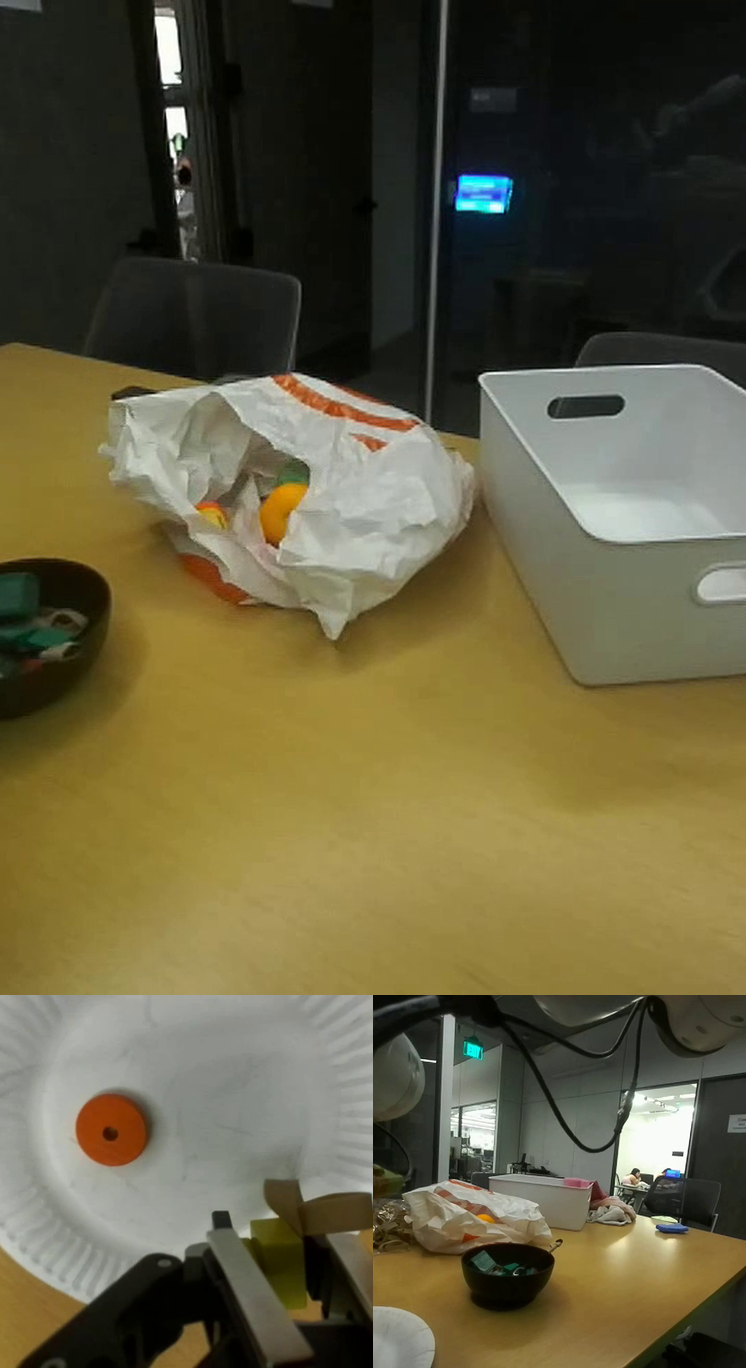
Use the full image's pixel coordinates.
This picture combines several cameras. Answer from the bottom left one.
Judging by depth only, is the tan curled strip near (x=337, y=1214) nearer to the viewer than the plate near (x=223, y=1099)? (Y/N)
Y.
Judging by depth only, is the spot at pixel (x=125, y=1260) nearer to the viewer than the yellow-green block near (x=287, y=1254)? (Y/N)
N.
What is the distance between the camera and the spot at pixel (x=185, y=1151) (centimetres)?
Roughly 21 centimetres.
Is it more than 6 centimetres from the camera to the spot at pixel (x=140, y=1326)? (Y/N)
Y.
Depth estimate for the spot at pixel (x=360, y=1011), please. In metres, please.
Roughly 0.17 metres.
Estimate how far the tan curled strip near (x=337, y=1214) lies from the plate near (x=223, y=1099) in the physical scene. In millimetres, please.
Roughly 99 millimetres.
